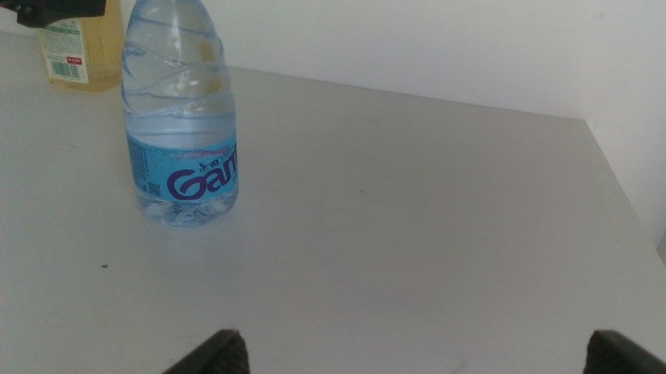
Operator: What left-right and up-down translation of the end effector aligns it with the bottle near (179,109), leaving depth alone?
Robot: Correction is 12.8 cm left and 2.3 cm up.
Operator: What's the forward offset of the bottle near (179,109) from the fingertips along the tool axis?
Robot: 22.0 cm along the approach axis.
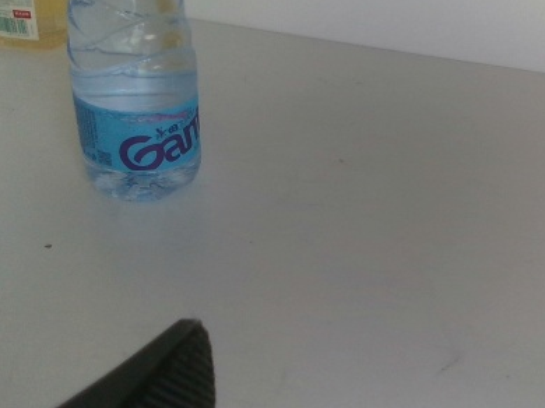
Operator: What left-right and up-down translation of the end effector aligns it with the bottle near (133,64), leaving depth alone?
Robot: Correction is 12.8 cm left and 2.3 cm up.
Operator: What's the forward offset of the bottle near (133,64) from the fingertips along the tool axis?
Robot: 22.1 cm along the approach axis.
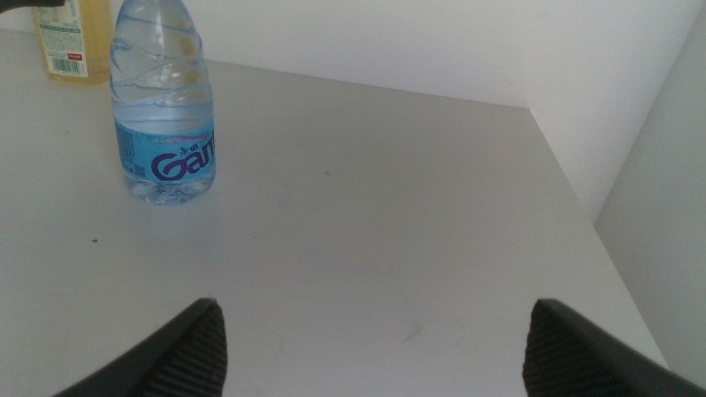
Operator: What left-right and up-down translation of the end effector aligns it with the bottle near (162,95), leaving depth alone?
Robot: Correction is 12.8 cm left and 2.5 cm up.
Operator: What's the forward offset of the bottle near (162,95) from the fingertips along the tool axis?
Robot: 22.0 cm along the approach axis.
